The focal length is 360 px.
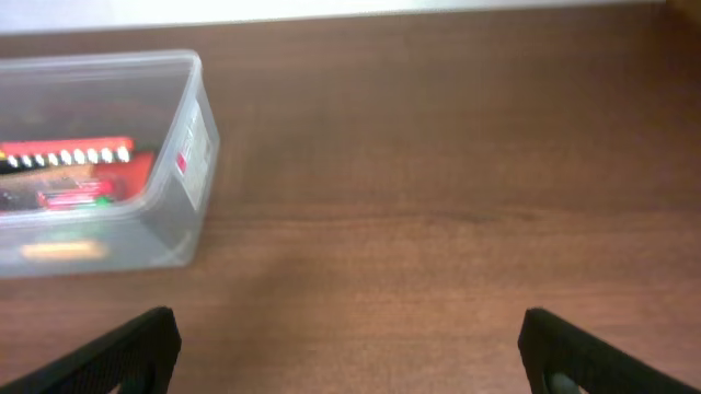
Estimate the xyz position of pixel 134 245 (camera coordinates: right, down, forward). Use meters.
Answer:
(-0.166, 0.039, 0.276)

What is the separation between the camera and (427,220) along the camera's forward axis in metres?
0.330

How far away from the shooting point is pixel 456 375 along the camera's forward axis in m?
0.248

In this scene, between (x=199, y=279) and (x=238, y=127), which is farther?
(x=238, y=127)

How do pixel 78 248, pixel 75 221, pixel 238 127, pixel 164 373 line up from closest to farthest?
pixel 164 373
pixel 75 221
pixel 78 248
pixel 238 127

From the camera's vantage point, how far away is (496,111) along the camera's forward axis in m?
0.423

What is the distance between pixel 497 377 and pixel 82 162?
42.4cm

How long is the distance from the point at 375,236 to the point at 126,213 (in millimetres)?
194

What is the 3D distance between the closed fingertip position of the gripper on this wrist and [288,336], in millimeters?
193

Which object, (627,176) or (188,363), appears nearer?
(188,363)

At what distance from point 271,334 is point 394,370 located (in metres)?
0.096

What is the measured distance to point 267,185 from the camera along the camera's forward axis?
36.3 centimetres

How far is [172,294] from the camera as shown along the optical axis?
29.3 cm

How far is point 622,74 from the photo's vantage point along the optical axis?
46.1cm

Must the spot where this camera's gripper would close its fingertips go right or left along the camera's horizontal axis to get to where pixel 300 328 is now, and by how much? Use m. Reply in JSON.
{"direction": "left", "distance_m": 0.036}

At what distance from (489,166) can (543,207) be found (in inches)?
2.59

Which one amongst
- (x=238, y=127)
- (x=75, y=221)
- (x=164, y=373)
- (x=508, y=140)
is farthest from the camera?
(x=238, y=127)

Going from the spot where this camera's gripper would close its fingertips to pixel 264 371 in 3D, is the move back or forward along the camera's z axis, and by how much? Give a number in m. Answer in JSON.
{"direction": "forward", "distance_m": 0.159}

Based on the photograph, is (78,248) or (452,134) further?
(452,134)

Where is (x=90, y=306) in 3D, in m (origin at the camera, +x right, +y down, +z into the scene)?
(-0.211, 0.091, 0.288)

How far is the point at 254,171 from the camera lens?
0.376 m

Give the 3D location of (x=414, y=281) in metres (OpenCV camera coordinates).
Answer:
(0.056, 0.071, 0.293)

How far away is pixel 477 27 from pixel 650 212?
364 mm

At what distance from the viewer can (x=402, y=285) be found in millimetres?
292

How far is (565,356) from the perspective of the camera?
0.248 ft

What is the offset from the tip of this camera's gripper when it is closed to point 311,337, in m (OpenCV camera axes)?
(-0.027, 0.073, 0.173)

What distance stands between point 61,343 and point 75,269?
0.061 metres
